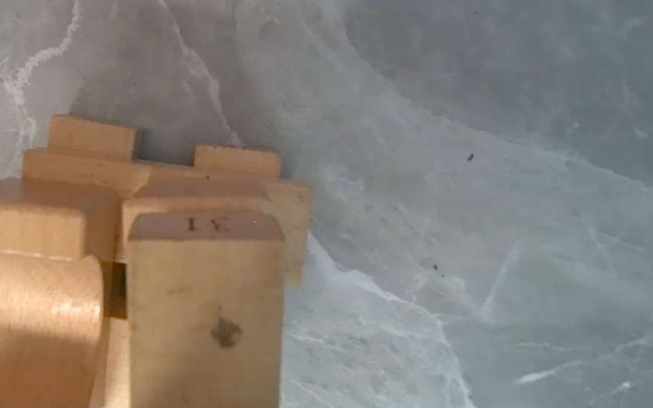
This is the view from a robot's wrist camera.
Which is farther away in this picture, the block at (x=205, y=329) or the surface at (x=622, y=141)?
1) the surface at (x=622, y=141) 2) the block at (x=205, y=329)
1
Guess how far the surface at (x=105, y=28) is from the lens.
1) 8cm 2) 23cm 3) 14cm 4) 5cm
3
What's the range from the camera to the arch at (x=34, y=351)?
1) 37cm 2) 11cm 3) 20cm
2
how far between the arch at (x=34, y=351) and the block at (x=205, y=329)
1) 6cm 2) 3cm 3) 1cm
1
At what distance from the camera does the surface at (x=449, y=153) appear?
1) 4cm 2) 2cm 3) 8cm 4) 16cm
4
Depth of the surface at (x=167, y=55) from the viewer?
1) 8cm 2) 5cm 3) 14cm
3
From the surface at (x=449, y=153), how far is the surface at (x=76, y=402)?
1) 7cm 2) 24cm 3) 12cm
3
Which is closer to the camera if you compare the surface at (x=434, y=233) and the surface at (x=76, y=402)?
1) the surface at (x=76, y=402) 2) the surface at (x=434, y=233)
1
